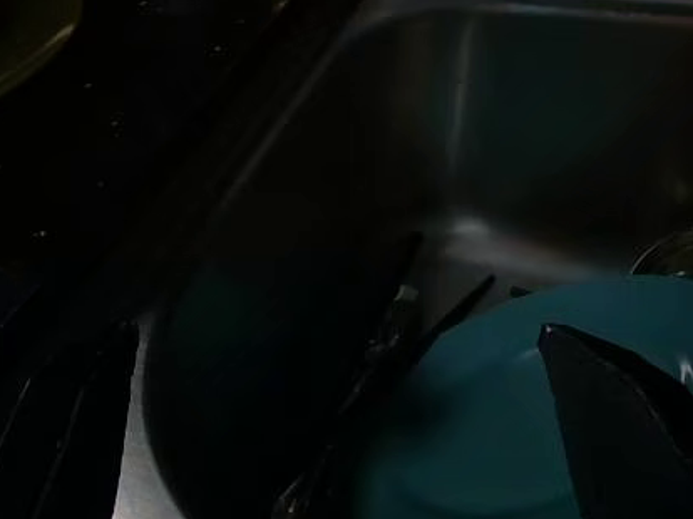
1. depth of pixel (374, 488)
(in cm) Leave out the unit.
36.0
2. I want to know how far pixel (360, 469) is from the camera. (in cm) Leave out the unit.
37.7
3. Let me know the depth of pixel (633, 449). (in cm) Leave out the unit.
8.6
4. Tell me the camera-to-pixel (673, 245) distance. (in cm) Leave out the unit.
45.1
